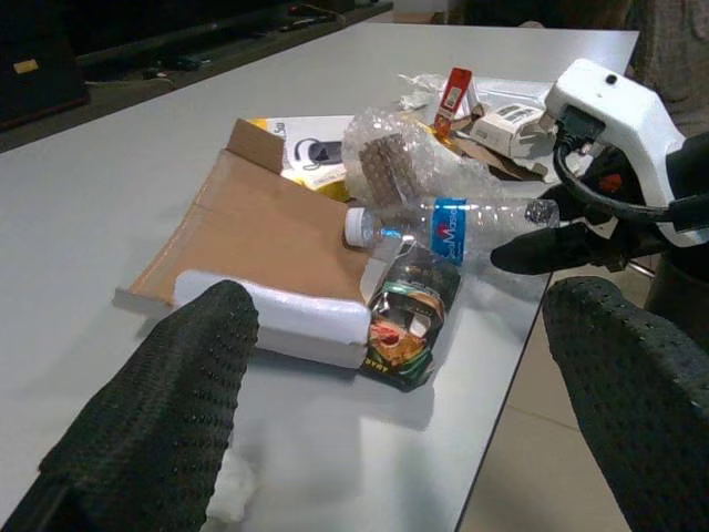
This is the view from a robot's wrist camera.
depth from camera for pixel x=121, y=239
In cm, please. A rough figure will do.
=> about 38 centimetres
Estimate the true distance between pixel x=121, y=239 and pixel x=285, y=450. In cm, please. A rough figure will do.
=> about 26 centimetres
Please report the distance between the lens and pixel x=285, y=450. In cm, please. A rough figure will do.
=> about 22 centimetres
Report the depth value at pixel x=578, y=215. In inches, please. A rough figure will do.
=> about 11 inches
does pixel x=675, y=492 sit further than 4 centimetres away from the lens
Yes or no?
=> yes
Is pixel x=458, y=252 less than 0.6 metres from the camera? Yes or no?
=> yes
